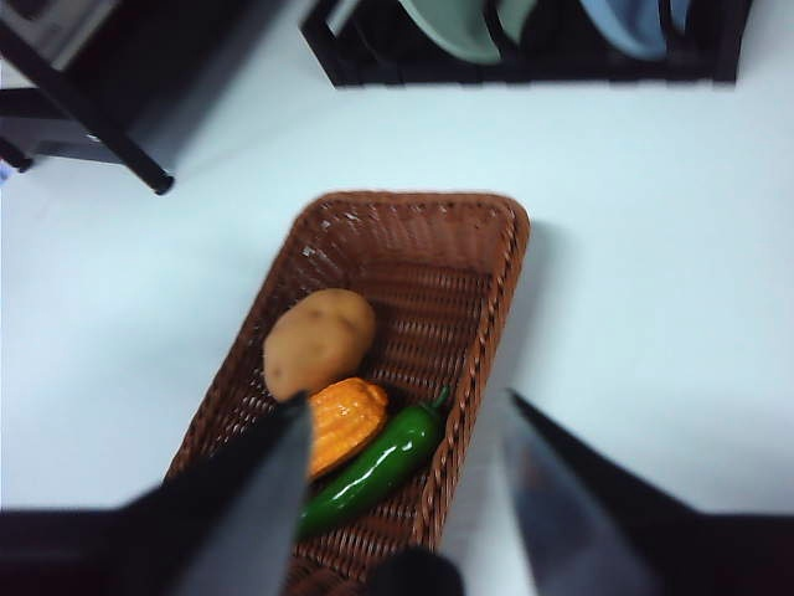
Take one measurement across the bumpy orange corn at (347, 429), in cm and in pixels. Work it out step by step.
Real size ≈ 5.0 cm
Edge pixels: (347, 460), (349, 378)
Size in pixels = √((349 - 347)² + (460 - 378)²) = 82 px
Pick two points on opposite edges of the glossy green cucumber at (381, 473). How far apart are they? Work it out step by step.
Real size ≈ 3.0 cm
Edge pixels: (361, 451), (395, 489)
Size in pixels = √((395 - 361)² + (489 - 451)²) = 51 px
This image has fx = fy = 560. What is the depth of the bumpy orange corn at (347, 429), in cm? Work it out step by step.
Distance from the camera = focal length · real size / size in pixels = 560 · 5.0 / 82 = 34.1 cm
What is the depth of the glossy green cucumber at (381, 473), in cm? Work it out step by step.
Distance from the camera = focal length · real size / size in pixels = 560 · 3.0 / 51 = 32.9 cm
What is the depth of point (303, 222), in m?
0.440
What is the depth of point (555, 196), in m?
0.446
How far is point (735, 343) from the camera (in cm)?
34.0
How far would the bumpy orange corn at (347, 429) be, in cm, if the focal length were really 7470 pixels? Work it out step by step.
Distance from the camera = focal length · real size / size in pixels = 7470 · 5.0 / 82 = 455.5 cm
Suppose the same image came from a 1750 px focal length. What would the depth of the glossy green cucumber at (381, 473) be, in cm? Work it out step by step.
Distance from the camera = focal length · real size / size in pixels = 1750 · 3.0 / 51 = 102.9 cm
